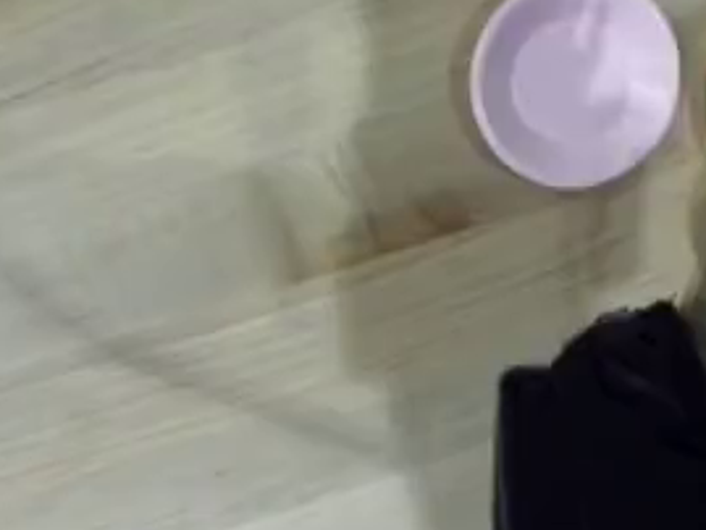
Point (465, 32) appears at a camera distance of 34.8 centimetres.
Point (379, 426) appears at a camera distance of 38.8 centimetres.
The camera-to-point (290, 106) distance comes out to 35.3 centimetres.
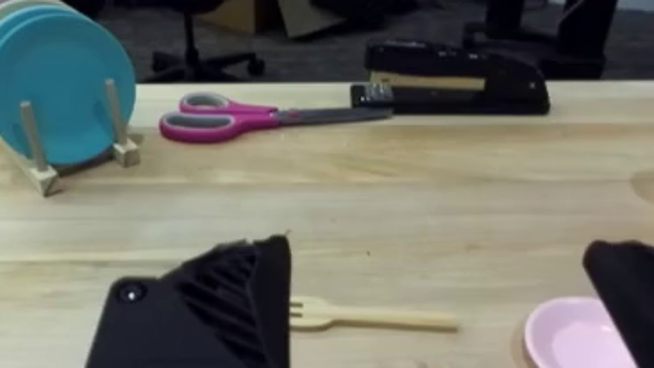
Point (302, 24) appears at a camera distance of 298.7 centimetres.
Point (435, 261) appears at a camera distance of 44.2 centimetres.
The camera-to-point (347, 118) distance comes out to 59.3 centimetres.
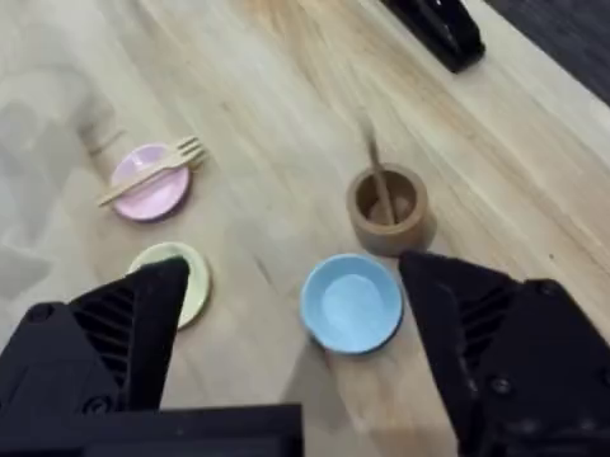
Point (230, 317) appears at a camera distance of 39.3 centimetres.
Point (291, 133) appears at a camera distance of 43.7 centimetres.
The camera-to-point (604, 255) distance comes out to 35.7 centimetres.
